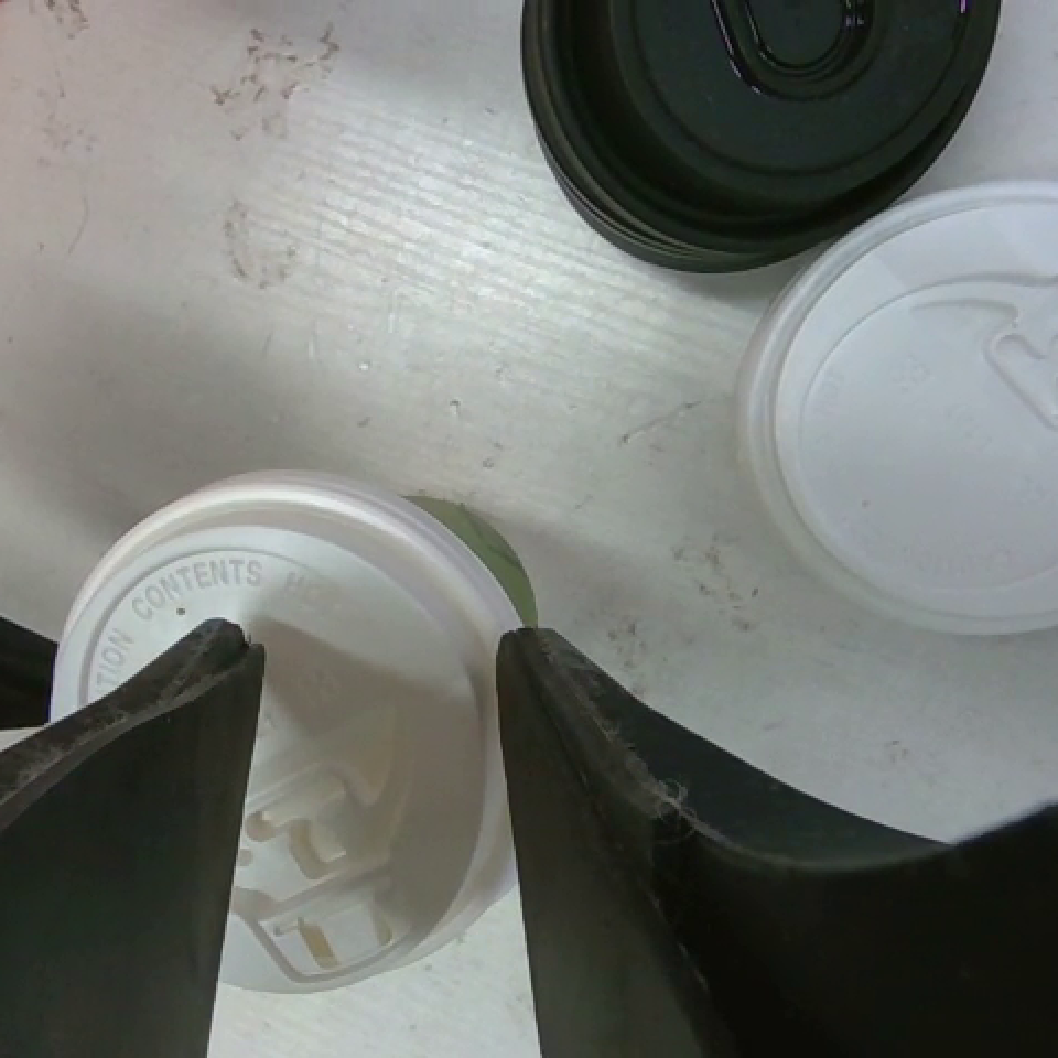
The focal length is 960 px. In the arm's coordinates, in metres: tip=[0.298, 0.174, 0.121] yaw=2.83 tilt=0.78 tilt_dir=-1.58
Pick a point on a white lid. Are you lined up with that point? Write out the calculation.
White lid: at (1006, 364)
Spot straight below the gripper: (372, 644)
Error right in the picture ~ 0.104 m
Error up in the picture ~ 0.045 m
Picture right, in the arm's axes = (cos(yaw), sin(yaw)) = (cos(2.83), sin(2.83)) = (-0.952, 0.307)
Picture up, in the arm's axes = (-sin(yaw), cos(yaw)) = (-0.307, -0.952)
Move = error right * picture right + error up * picture up = 0.104 * (-0.952, 0.307) + 0.045 * (-0.307, -0.952) = (-0.113, -0.011) m
Target = tip + move = (0.298, 0.174) + (-0.113, -0.011) = (0.185, 0.163) m
Length of the move = sqrt((-0.113)**2 + (-0.011)**2) = 0.114 m
Lined up (within 0.02 m)? 0.114 >= 0.02, so no
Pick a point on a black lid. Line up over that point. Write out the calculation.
Black lid: at (746, 120)
Spot straight below the gripper: (372, 644)
Error right in the picture ~ 0.054 m
Error up in the picture ~ 0.089 m
Picture right, in the arm's axes = (cos(yaw), sin(yaw)) = (cos(2.83), sin(2.83)) = (-0.952, 0.307)
Picture up, in the arm's axes = (-sin(yaw), cos(yaw)) = (-0.307, -0.952)
Move = error right * picture right + error up * picture up = 0.054 * (-0.952, 0.307) + 0.089 * (-0.307, -0.952) = (-0.079, -0.068) m
Target = tip + move = (0.298, 0.174) + (-0.079, -0.068) = (0.219, 0.106) m
Length of the move = sqrt((-0.079)**2 + (-0.068)**2) = 0.104 m
Lined up before moving (within 0.02 m)? 0.104 >= 0.02, so no
